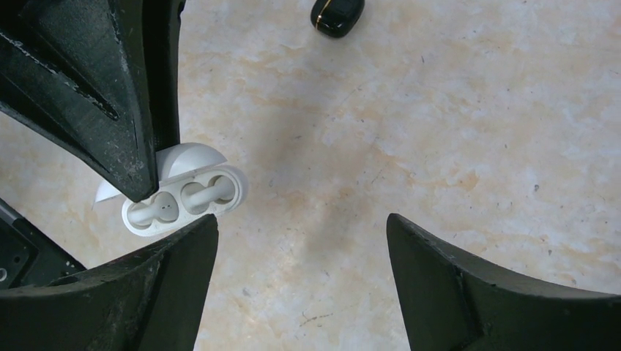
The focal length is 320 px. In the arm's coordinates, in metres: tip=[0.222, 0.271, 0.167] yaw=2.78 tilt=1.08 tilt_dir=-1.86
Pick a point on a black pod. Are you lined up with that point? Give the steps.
Black pod: pixel (335, 14)
Spot straight below the gripper: (327, 232)
Gap right in the image ≈ 0.012 m
Gap up in the image ≈ 0.206 m
Image right, in the arm's axes = (cos(yaw), sin(yaw)) = (cos(2.78), sin(2.78)) = (-0.935, 0.354)
Image up, in the arm's axes = (-sin(yaw), cos(yaw)) = (-0.354, -0.935)
Move = gap right × image right + gap up × image up = 0.012 × (-0.935, 0.354) + 0.206 × (-0.354, -0.935) = (-0.084, -0.188) m
New position = tip + move = (0.222, 0.271) + (-0.084, -0.188) = (0.138, 0.083) m
Distance to move = √((-0.084)² + (-0.188)²) = 0.206 m
Lined up (within 0.02 m)? 0.206 ≥ 0.02, so no
